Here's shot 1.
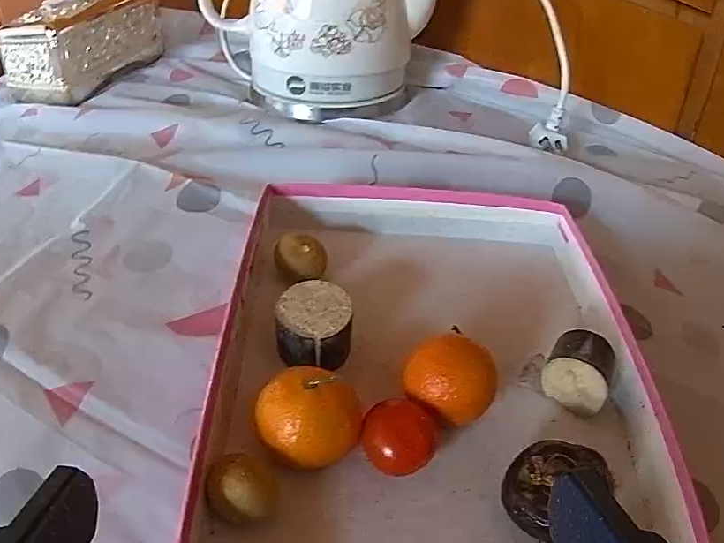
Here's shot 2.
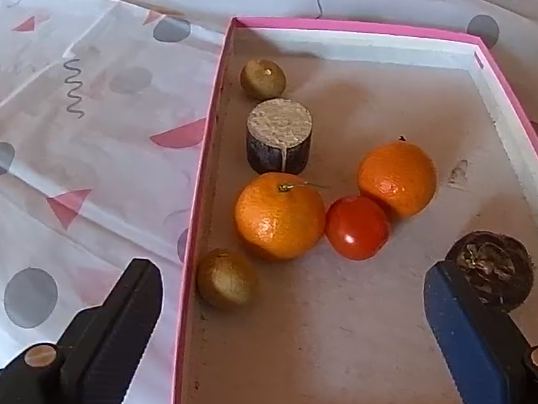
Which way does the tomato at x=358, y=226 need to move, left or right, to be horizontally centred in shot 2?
Left
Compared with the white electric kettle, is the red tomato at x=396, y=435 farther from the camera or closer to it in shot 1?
Closer
